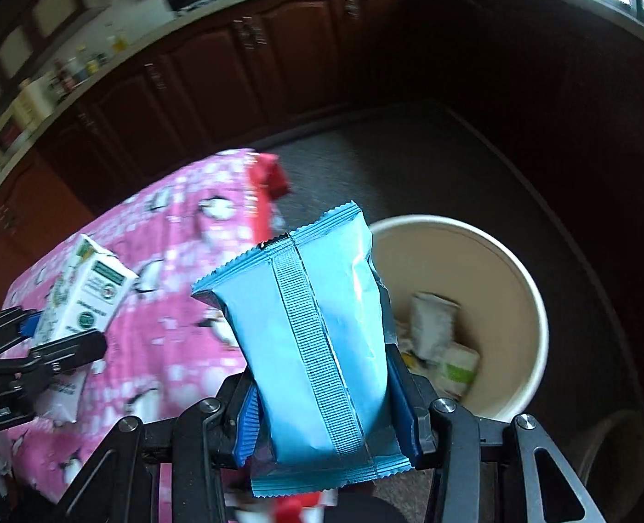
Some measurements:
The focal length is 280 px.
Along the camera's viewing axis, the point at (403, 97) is 119.9 centimetres out.
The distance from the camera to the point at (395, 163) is 107.1 centimetres.
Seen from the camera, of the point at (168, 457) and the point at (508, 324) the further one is the point at (508, 324).
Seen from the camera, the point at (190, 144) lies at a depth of 115.6 centimetres.
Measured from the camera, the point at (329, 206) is 101.6 centimetres away.
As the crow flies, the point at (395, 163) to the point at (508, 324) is 90.8 centimetres.
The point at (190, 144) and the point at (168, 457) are 138.3 centimetres apart.
